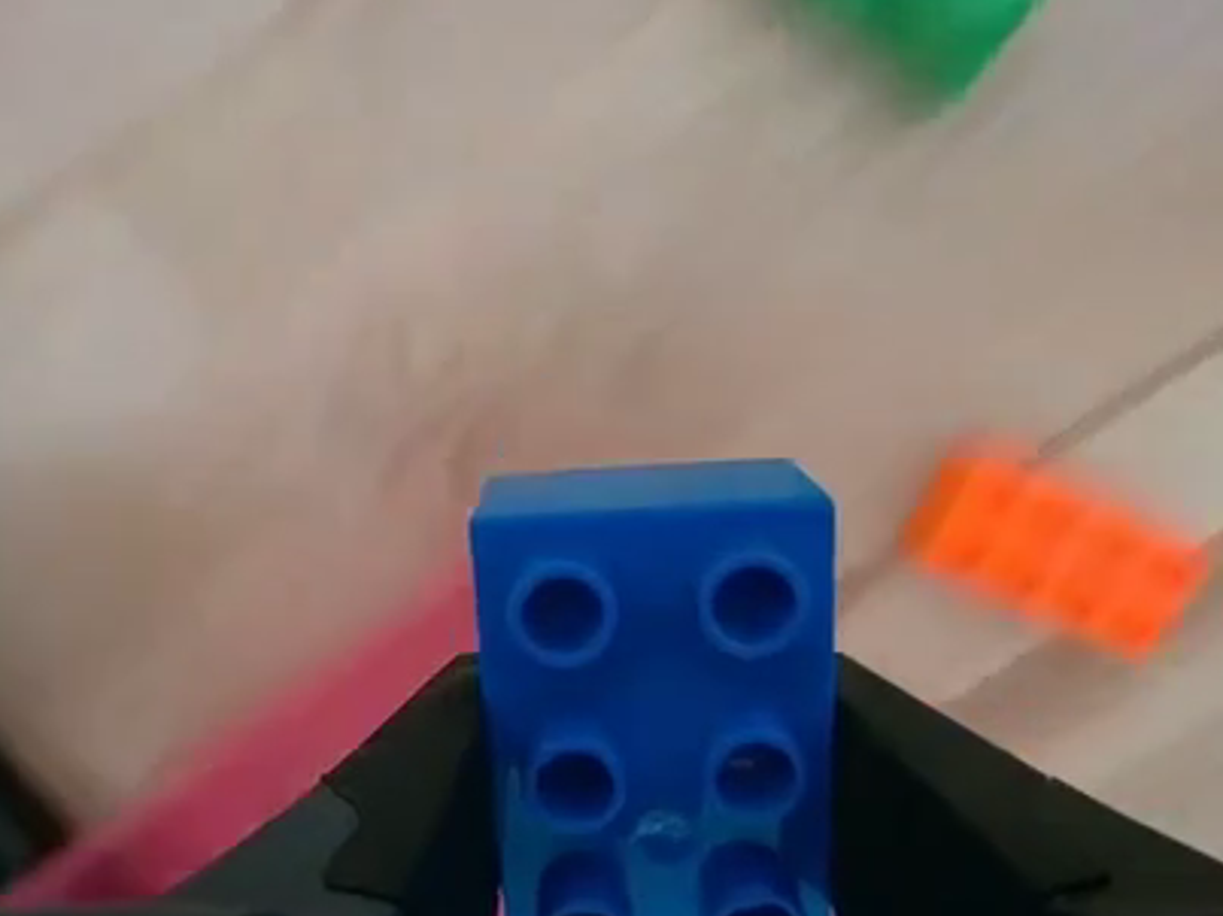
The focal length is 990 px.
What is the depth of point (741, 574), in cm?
8.2
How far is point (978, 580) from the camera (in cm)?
25.5
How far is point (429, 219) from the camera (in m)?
0.238
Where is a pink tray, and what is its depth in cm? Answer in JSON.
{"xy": [280, 750], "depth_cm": 27.2}
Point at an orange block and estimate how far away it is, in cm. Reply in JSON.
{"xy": [1015, 532], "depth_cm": 24.7}
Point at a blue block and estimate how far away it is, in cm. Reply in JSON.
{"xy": [657, 565], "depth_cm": 8.1}
